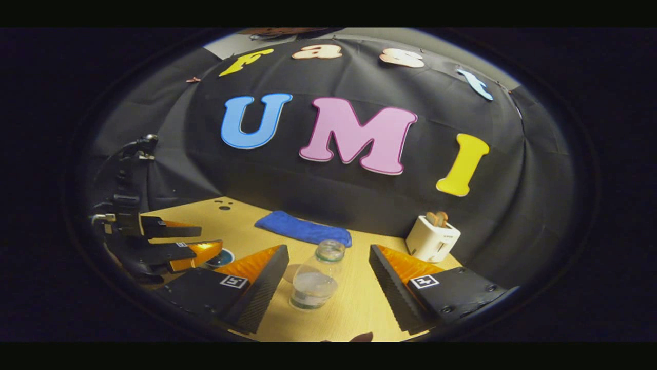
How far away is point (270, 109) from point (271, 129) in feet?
0.340

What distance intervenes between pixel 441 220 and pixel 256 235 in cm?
69.7

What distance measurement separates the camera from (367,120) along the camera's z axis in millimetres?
463

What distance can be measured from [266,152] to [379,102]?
49.5 cm

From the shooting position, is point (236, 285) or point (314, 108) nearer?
point (236, 285)

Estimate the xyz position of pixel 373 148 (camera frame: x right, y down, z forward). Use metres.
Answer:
(0.158, -0.195, 0.505)

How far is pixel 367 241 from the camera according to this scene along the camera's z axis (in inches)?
23.50

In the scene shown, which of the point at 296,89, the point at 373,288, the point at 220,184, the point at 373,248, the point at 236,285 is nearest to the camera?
the point at 236,285

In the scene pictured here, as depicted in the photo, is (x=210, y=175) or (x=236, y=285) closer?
(x=236, y=285)

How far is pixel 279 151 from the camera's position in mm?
568

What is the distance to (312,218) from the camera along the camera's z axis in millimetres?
678

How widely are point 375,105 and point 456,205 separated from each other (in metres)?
0.598

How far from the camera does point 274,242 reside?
46.1cm

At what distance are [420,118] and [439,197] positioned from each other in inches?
14.79

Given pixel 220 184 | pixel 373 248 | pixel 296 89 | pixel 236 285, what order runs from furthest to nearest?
pixel 220 184, pixel 296 89, pixel 373 248, pixel 236 285

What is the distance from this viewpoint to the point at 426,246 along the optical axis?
441 mm

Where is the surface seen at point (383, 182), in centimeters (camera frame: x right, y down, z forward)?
(20.6, -6.3, 56.0)

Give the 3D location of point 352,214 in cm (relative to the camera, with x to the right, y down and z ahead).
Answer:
(9.7, 7.8, 64.0)

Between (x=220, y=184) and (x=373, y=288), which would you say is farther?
(x=220, y=184)

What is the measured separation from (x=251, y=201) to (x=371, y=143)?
24.13 inches

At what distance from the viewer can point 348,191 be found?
1.964ft

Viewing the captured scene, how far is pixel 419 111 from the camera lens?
401 mm

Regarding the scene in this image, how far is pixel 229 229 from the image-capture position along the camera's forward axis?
446 millimetres
